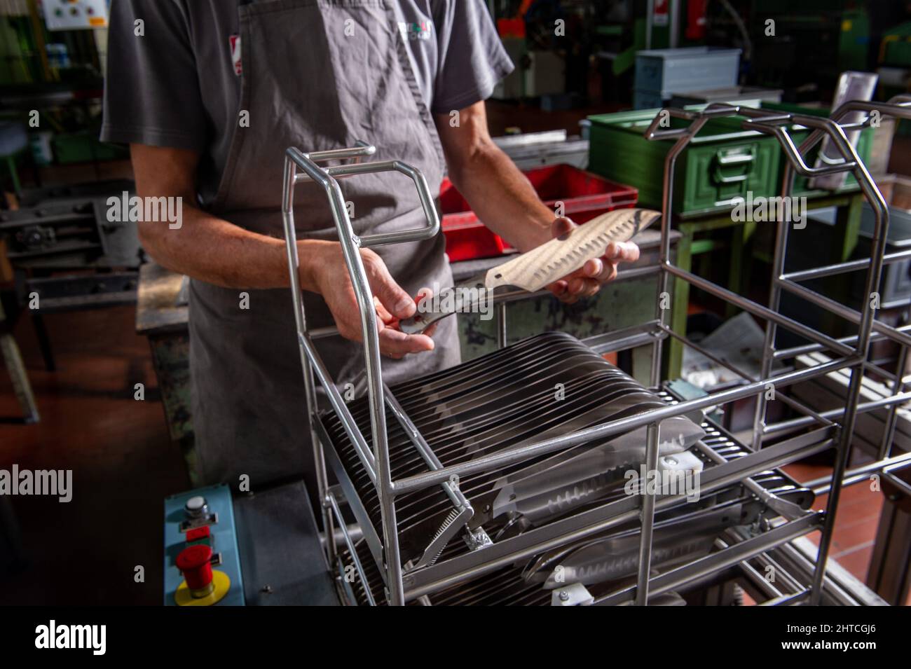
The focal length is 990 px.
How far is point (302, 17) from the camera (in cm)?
117.5
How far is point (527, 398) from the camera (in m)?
1.07
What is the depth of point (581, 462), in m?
0.97
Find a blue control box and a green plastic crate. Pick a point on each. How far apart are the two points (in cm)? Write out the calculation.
Blue control box: at (217, 540), depth ≈ 115.7 cm
Green plastic crate: at (703, 160), depth ≈ 220.2 cm
Gap across the image ≈ 104.5 cm
Depth gap = 220.2 - 115.7 = 104.5 cm
Distance = √(gap across the image² + depth gap²) = √(104.5² + 104.5²) = 147.8 cm
